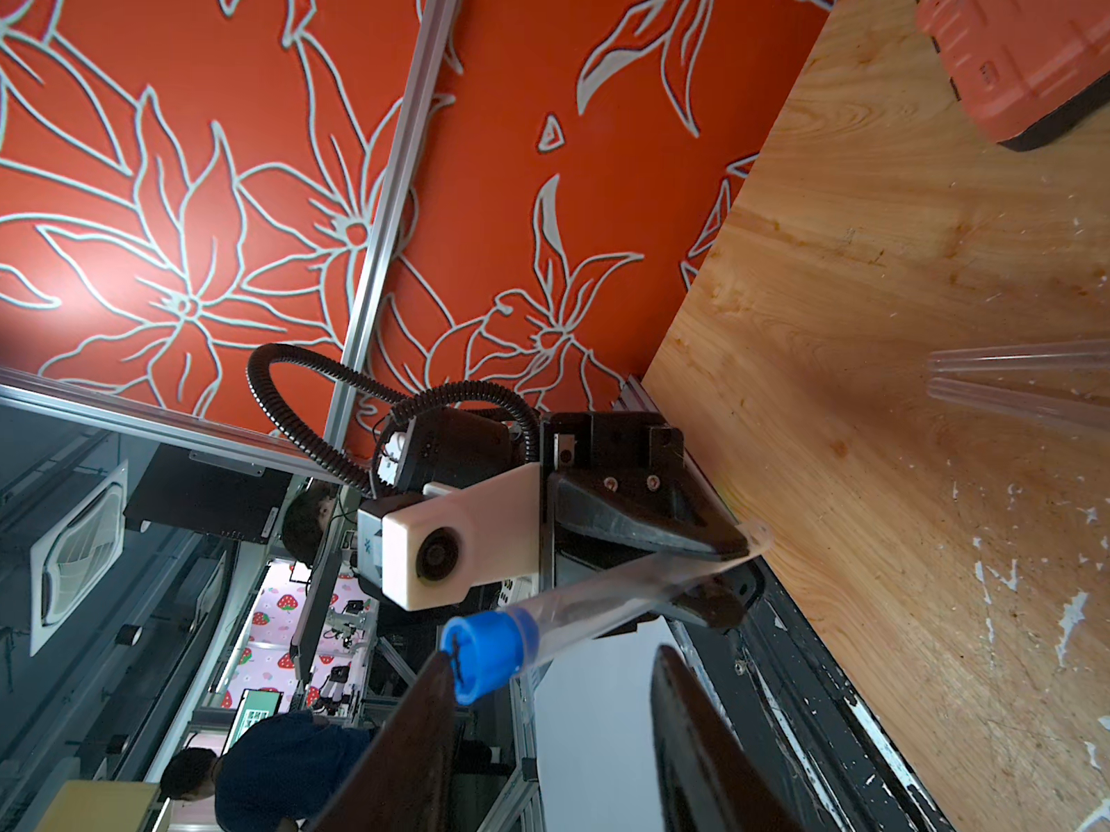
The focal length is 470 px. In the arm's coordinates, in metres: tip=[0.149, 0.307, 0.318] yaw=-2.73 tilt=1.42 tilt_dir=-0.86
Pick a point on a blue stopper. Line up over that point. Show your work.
Blue stopper: at (483, 638)
Where the gripper would land: right of the picture
Offset right in the picture ≈ -0.011 m
Offset up in the picture ≈ 0.008 m
Picture right, in the arm's axes = (cos(yaw), sin(yaw)) = (cos(-2.73), sin(-2.73)) = (-0.916, -0.400)
Picture up, in the arm's axes = (-sin(yaw), cos(yaw)) = (0.400, -0.916)
Move = offset right × picture right + offset up × picture up = -0.011 × (-0.916, -0.400) + 0.008 × (0.400, -0.916) = (0.013, -0.003) m
Goal = tip + move = (0.149, 0.307) + (0.013, -0.003) = (0.162, 0.304) m
Distance to move = √(0.013² + (-0.003)²) = 0.013 m
Lined up to begin with (within 0.02 m)? 0.013 < 0.02, so yes
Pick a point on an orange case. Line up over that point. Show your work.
Orange case: at (1039, 59)
Where the gripper would land: right of the picture
Offset right in the picture ≈ 0.165 m, after correcting for the viewing angle (in raw pixels, the point is left of the landing spot)
Offset up in the picture ≈ 0.305 m
Picture right, in the arm's axes = (cos(yaw), sin(yaw)) = (cos(-2.73), sin(-2.73)) = (-0.916, -0.400)
Picture up, in the arm's axes = (-sin(yaw), cos(yaw)) = (0.400, -0.916)
Move = offset right × picture right + offset up × picture up = 0.165 × (-0.916, -0.400) + 0.305 × (0.400, -0.916) = (-0.029, -0.345) m
Goal = tip + move = (0.149, 0.307) + (-0.029, -0.345) = (0.120, -0.038) m
Distance to move = √((-0.029)² + (-0.345)²) = 0.346 m
Lined up to begin with (within 0.02 m)? 0.346 ≥ 0.02, so no
